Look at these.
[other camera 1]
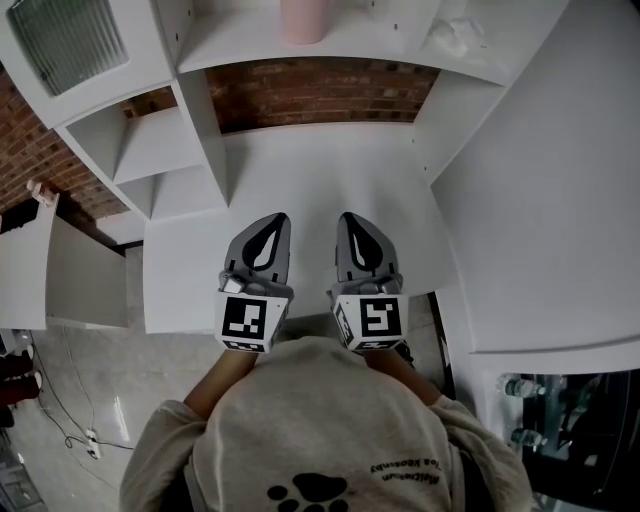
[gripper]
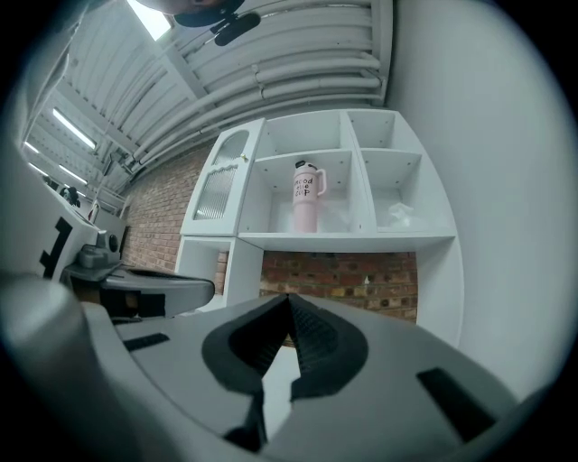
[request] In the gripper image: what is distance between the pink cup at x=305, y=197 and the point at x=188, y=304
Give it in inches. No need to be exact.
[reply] 15
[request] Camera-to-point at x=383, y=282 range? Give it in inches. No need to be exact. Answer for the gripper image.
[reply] 20
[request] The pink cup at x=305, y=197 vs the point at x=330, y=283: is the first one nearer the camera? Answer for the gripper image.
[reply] Yes
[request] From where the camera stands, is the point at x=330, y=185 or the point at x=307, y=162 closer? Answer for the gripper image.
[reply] point at x=307, y=162
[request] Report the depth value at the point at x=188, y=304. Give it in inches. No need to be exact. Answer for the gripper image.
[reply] 4
